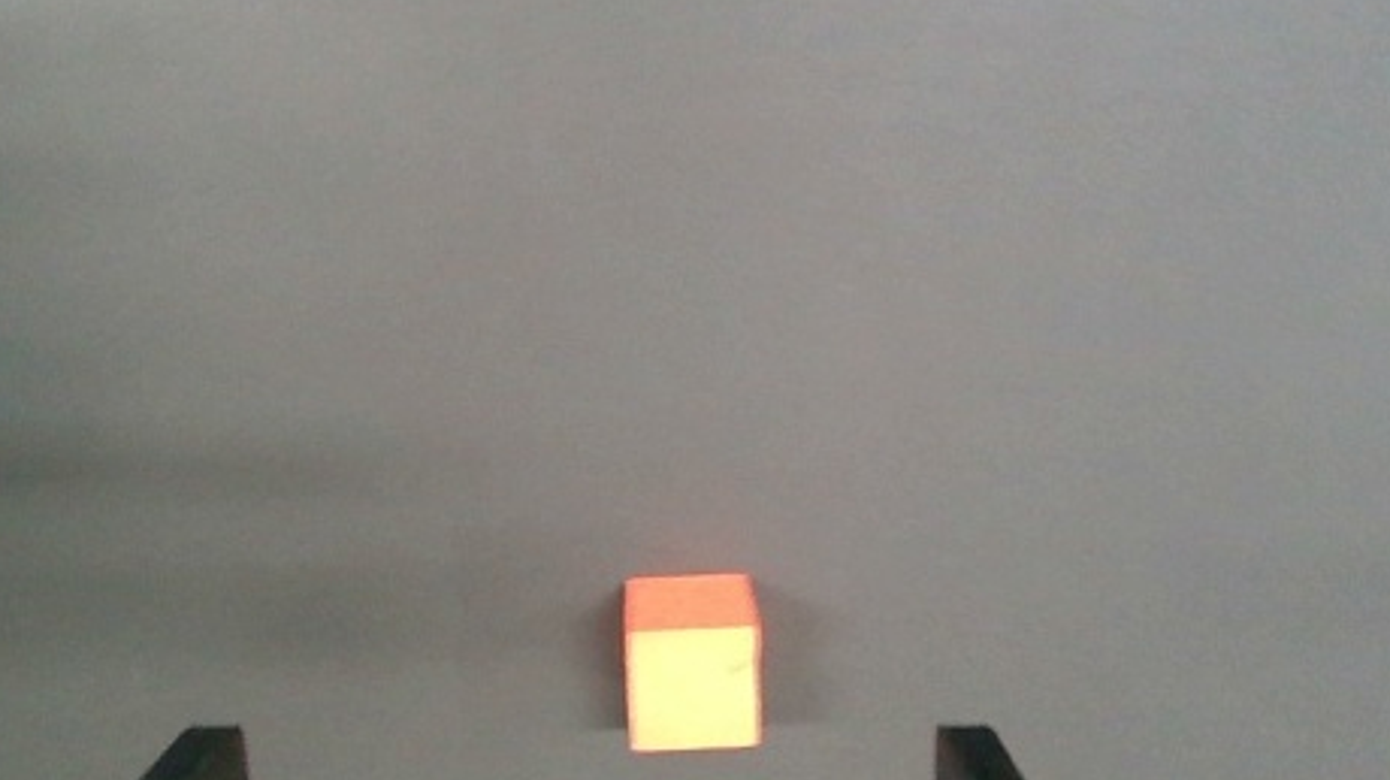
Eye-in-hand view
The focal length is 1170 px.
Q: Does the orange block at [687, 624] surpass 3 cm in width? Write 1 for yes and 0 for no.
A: 1
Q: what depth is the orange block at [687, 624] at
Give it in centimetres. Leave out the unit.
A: 55.2
